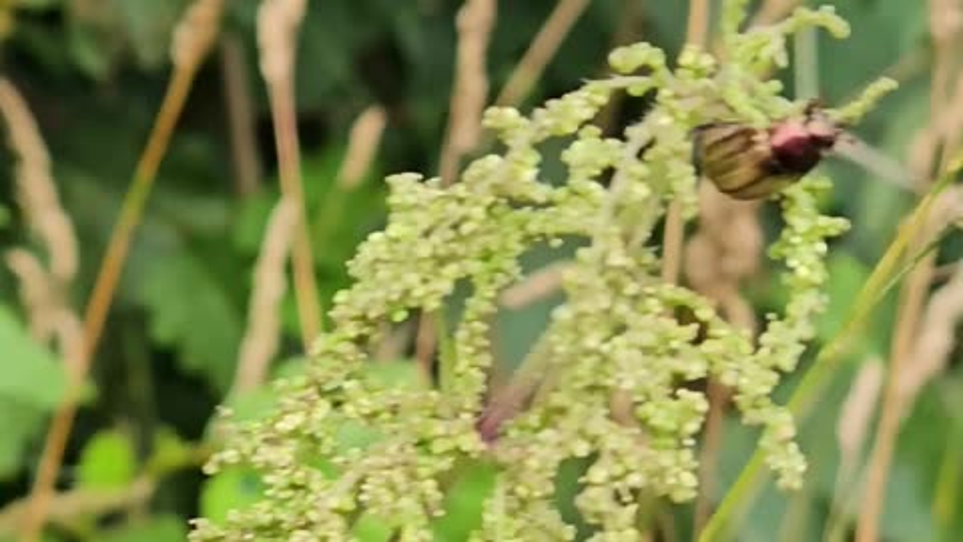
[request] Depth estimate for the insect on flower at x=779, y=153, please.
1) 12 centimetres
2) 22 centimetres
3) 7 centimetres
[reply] 2
